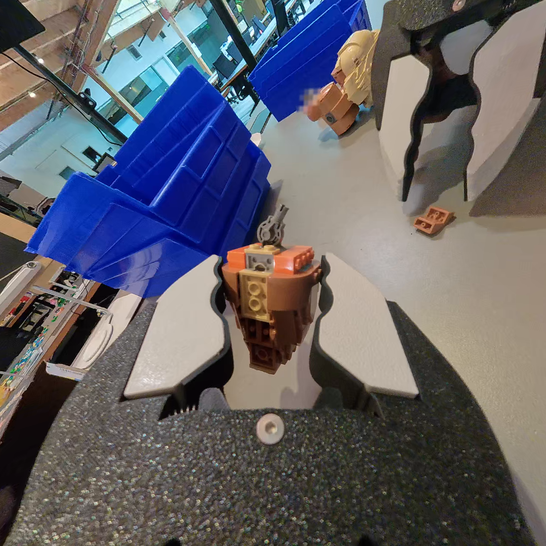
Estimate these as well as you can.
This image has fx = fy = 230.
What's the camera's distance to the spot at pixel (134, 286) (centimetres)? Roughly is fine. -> 38
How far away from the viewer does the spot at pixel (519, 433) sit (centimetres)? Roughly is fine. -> 10
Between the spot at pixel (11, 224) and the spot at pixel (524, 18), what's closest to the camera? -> spot at pixel (524, 18)
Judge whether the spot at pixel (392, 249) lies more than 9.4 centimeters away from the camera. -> Yes.
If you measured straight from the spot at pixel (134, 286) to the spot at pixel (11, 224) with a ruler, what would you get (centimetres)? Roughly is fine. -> 28
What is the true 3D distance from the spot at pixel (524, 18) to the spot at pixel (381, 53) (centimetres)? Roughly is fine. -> 7
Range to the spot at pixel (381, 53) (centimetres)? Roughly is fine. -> 16
